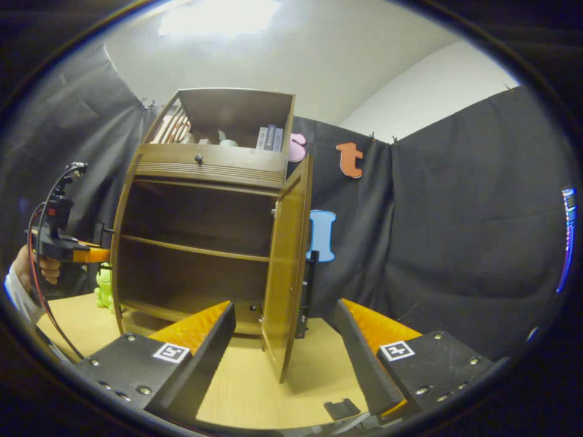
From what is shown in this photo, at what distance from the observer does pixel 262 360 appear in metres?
0.460

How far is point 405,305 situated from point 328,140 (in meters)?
1.209

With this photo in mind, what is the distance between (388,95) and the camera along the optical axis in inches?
59.25

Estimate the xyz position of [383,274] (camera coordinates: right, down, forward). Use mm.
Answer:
(553, 372, 1029)

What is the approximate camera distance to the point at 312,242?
1.017 meters

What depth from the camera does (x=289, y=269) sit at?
328 mm

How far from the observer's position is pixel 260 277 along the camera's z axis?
88.7 cm

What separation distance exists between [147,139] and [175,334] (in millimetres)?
790

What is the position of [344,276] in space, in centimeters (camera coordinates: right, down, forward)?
(29.6, 36.1, 100.3)

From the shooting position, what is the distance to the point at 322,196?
1077 millimetres

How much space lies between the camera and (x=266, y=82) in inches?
71.24

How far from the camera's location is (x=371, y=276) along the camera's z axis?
1.021 m

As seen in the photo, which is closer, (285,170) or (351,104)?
(285,170)

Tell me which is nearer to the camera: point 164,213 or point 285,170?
point 285,170

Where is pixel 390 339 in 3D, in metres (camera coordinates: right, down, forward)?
(0.058, 0.079, 0.082)

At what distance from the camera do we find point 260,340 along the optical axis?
60.1cm

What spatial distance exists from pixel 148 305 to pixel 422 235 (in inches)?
50.84

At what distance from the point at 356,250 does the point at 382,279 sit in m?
0.277

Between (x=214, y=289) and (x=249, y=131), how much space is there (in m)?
0.993

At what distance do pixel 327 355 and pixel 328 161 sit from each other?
1.118 meters

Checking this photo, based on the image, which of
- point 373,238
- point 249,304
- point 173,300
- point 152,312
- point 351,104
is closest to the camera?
point 152,312

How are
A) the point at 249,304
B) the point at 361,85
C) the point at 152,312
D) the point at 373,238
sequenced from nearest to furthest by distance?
the point at 152,312 < the point at 249,304 < the point at 373,238 < the point at 361,85

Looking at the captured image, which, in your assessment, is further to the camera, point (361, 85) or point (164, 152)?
point (361, 85)
